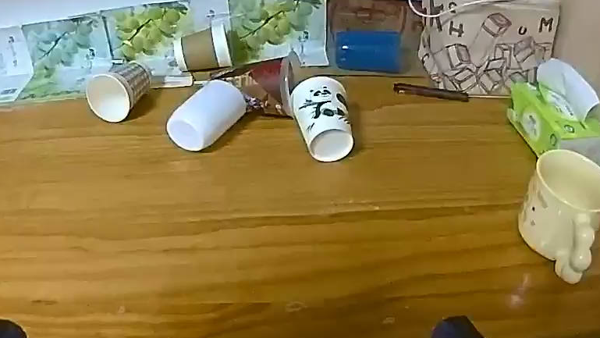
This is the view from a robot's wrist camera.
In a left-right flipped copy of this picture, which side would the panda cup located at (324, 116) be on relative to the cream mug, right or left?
right

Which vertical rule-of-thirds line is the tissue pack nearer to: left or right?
right

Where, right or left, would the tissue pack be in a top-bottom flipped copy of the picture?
right

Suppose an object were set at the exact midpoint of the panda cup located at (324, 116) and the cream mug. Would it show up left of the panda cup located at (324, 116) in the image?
no

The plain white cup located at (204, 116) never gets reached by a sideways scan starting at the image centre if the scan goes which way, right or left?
right

